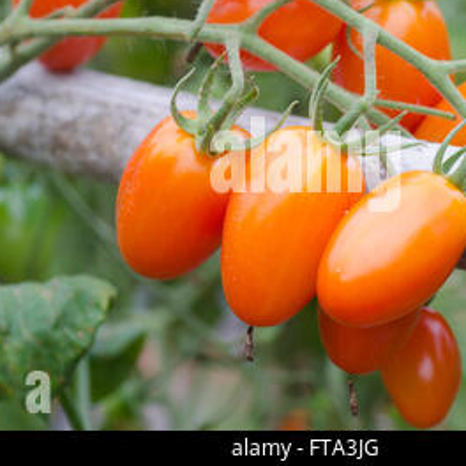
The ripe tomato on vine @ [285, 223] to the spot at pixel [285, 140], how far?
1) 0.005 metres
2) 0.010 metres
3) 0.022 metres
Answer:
3)
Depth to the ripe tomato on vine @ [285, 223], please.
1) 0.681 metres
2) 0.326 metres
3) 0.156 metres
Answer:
2)
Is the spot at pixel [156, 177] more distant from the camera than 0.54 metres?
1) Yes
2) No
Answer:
2)
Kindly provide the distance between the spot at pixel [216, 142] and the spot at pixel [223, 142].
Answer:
0.002 metres
